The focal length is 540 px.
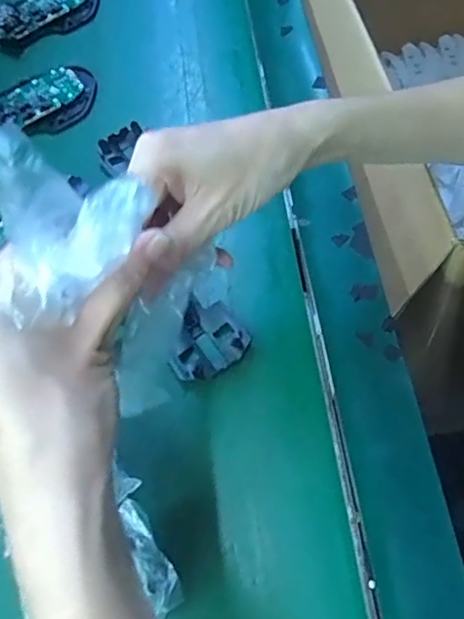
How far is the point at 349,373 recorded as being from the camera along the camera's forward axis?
35.2 centimetres

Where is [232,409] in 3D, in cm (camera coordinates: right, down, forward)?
(0.2, 6.5, 36.4)

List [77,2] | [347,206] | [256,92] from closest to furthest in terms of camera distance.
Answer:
1. [347,206]
2. [256,92]
3. [77,2]

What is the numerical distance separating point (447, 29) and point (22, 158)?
803mm

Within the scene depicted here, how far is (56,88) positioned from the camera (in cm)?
48.5

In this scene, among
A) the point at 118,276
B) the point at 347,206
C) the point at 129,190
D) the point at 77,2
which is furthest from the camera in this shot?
the point at 77,2

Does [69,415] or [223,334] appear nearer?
[69,415]

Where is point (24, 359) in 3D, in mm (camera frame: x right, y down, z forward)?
(-72, 16, 197)

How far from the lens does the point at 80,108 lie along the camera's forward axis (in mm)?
485

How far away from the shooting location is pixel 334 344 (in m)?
0.363

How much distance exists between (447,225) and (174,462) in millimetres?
229

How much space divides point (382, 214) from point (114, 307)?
264 millimetres

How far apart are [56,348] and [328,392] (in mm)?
199

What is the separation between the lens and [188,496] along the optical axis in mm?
340

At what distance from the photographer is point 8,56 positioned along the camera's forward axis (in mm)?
515

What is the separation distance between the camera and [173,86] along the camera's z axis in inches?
18.69

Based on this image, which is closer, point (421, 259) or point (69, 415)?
point (69, 415)

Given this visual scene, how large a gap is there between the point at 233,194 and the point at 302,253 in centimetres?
15.4

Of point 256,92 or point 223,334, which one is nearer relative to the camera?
point 223,334

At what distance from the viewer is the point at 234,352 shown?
0.366 metres

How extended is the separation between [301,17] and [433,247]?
293 mm

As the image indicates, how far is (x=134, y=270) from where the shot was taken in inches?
8.91

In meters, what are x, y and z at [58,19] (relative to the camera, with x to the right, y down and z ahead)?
(-0.172, -0.291, 0.527)
